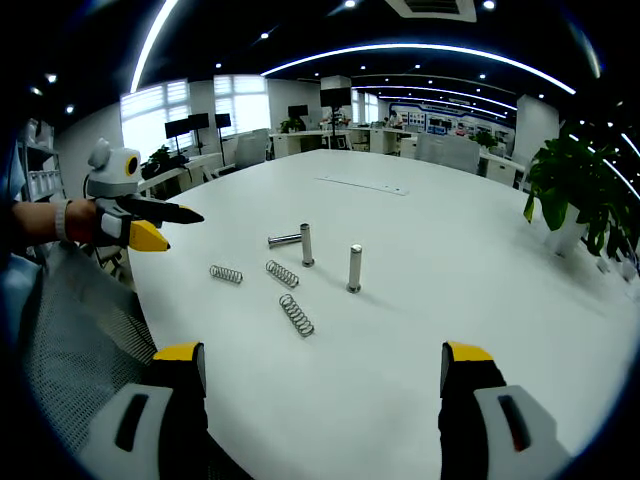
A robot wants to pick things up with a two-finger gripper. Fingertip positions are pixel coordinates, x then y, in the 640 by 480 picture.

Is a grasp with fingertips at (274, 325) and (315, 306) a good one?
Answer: Yes

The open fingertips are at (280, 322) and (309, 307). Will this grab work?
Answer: Yes

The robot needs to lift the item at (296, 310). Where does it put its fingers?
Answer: [[279, 322], [309, 307]]

